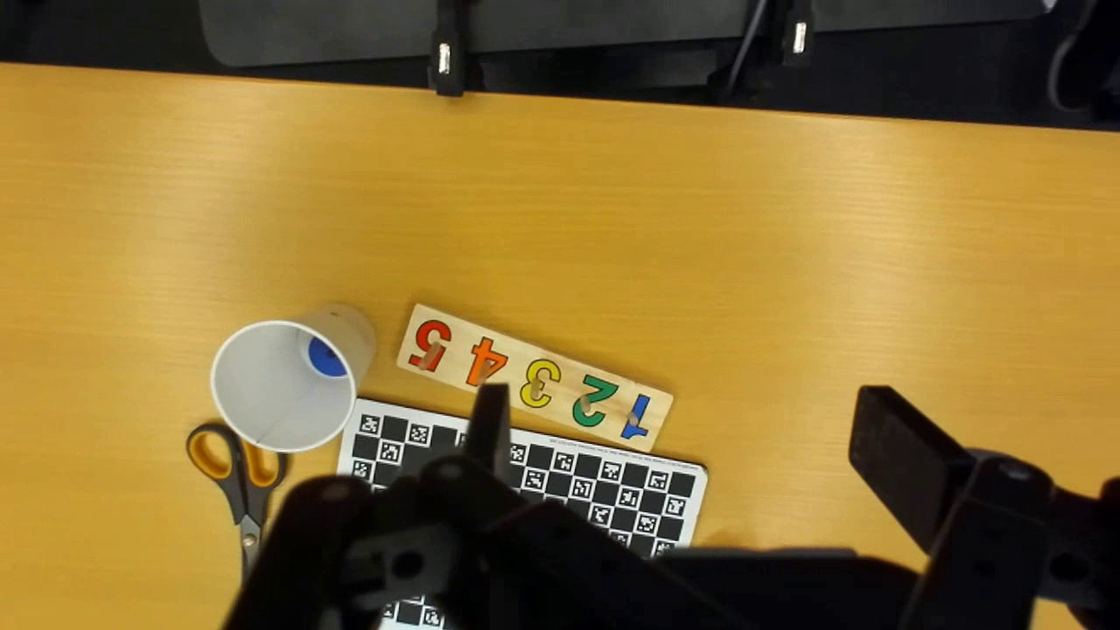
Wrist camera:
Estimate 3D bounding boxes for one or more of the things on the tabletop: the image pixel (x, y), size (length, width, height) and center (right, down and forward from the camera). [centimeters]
- white cup: [288, 386]; [8.7, 8.5, 10.5]; [-17.9, 3.3, 45.5] cm

